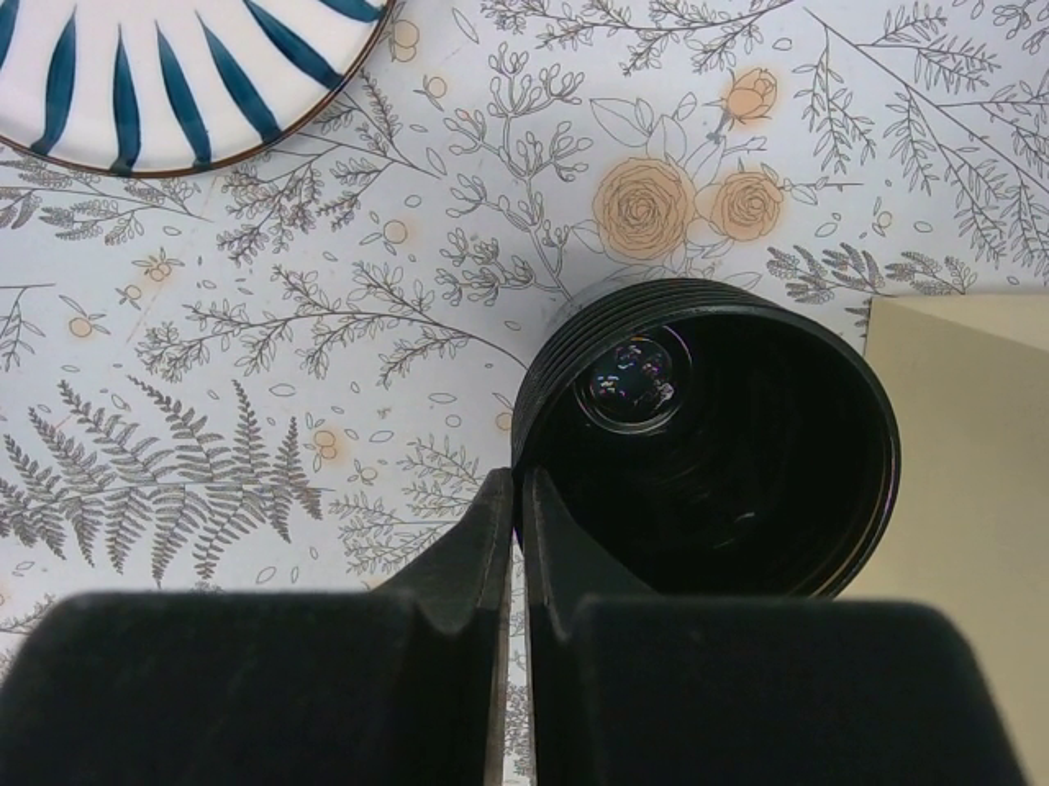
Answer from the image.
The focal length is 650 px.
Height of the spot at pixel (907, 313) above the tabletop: 1 inch.
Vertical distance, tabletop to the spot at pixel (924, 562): 2 inches.
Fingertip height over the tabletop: 5 inches.
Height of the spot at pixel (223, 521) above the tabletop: 0 inches.
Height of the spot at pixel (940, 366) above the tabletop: 2 inches.
